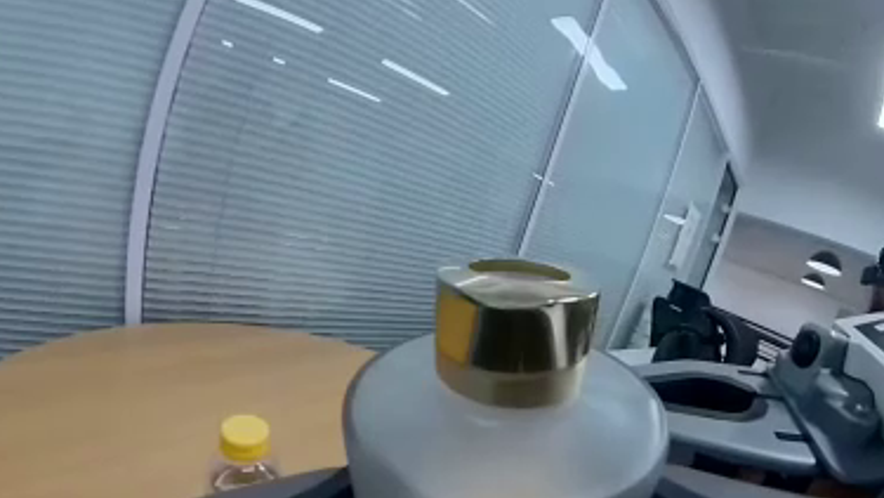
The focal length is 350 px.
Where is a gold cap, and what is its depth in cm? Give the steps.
Location: (515, 322)
Opposite edges: (437, 333), (590, 333)
Span in pixels = 590 - 437 = 153 px
Real span ≈ 2.3 cm
Distance = focal length · real span / span in pixels = 350 · 2.3 / 153 = 5.3 cm
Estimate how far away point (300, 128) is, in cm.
67.0
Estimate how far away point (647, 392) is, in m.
0.067
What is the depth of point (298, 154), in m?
0.688
